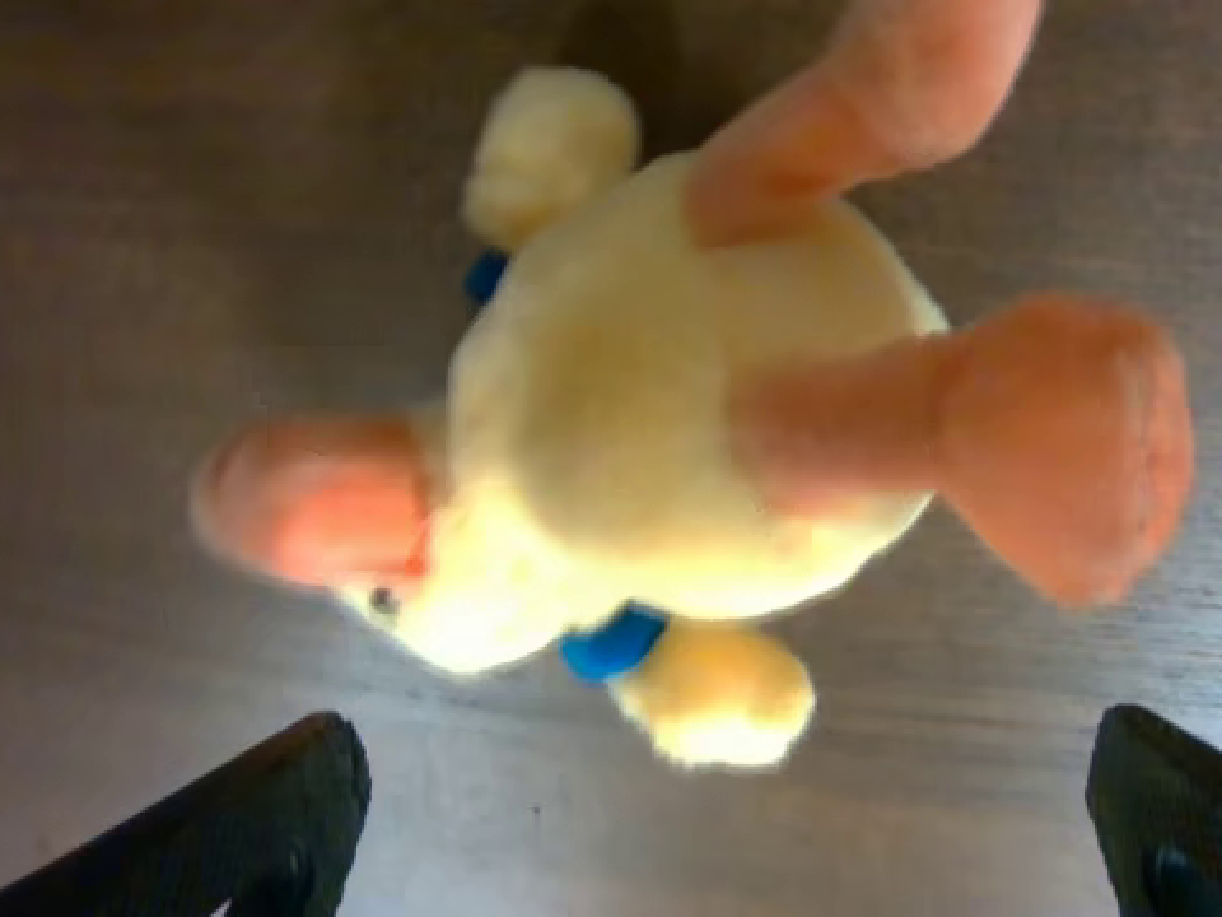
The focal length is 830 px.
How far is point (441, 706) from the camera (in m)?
0.213
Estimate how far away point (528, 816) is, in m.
0.225
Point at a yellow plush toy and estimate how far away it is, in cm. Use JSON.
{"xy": [706, 429], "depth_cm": 9.4}
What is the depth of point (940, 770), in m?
0.196
